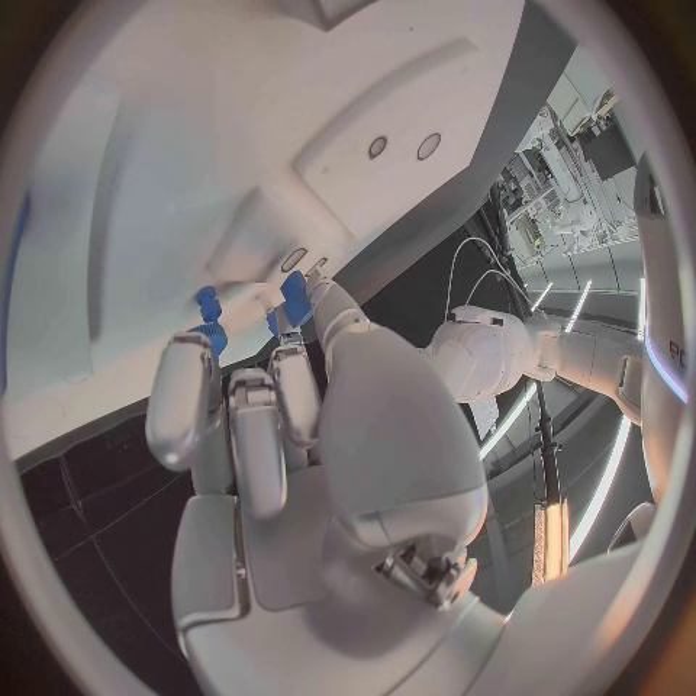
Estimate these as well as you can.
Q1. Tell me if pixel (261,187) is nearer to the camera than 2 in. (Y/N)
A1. N

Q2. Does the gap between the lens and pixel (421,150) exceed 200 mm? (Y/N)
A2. N

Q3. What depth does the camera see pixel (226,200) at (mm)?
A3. It's 70 mm away.

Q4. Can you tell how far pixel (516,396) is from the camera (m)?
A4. Estimated at 1.03 m.

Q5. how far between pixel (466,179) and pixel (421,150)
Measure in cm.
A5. It comes to 19 cm.

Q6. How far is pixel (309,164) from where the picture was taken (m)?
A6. Roughly 0.08 m.

